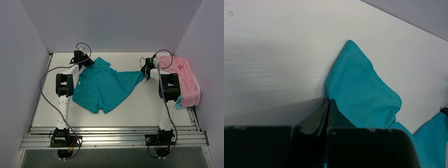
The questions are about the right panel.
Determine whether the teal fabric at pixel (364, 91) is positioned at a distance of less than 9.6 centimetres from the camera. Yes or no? No
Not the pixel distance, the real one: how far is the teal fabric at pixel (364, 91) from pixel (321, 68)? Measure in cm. 7.3 centimetres
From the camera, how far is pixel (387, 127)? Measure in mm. 225 millimetres
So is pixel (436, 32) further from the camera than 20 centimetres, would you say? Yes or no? Yes
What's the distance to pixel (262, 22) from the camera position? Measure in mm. 114 millimetres
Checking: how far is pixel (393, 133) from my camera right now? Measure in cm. 3.2 centimetres
